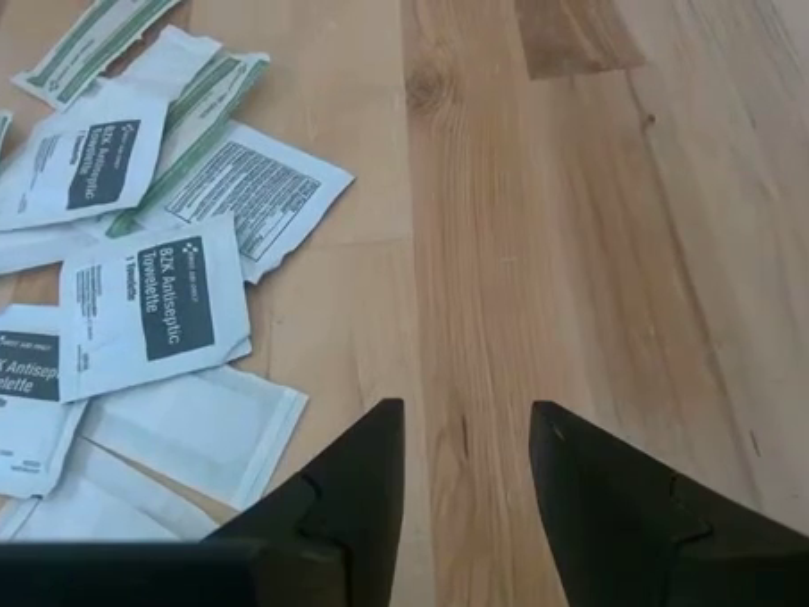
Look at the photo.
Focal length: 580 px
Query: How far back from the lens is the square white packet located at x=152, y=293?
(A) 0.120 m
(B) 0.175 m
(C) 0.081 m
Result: B
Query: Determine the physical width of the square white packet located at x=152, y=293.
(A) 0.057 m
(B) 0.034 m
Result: A
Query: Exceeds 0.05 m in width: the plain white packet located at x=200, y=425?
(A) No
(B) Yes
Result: A
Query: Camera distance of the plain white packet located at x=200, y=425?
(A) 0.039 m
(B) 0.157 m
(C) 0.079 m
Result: B
